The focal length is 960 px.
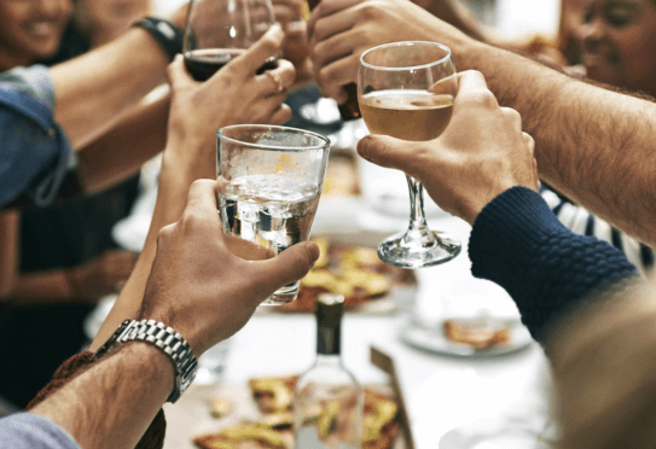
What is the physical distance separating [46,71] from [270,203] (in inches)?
30.5

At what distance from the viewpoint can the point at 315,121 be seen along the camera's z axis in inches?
71.0

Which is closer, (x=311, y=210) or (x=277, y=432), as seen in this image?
(x=311, y=210)

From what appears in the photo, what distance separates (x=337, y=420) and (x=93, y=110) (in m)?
0.64

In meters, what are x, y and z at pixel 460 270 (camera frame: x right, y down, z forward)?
(0.29, 0.10, 2.15)

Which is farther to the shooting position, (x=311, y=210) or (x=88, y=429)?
(x=311, y=210)

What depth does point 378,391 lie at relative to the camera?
1635 millimetres

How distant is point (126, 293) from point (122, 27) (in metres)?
2.63

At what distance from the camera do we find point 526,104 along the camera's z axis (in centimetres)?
118

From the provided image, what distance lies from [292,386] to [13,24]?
68.0 inches

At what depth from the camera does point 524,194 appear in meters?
0.90

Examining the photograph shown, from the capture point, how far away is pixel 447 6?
2150 mm

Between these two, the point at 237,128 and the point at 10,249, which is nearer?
the point at 237,128

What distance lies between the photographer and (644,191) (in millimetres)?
1088

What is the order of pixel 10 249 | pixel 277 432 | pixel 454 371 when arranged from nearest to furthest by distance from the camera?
pixel 277 432 → pixel 454 371 → pixel 10 249

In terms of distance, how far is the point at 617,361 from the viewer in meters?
0.51

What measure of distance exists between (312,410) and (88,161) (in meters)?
0.70

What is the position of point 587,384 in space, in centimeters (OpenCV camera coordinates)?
(14, 8, 52)

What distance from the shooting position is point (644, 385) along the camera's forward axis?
1.60ft

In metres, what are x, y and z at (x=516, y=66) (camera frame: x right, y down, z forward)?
(0.23, -0.20, 1.21)

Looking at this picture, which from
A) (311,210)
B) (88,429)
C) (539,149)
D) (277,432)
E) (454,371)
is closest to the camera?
(88,429)

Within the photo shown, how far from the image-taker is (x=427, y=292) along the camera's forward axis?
200 centimetres

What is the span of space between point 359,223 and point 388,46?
4.89 ft
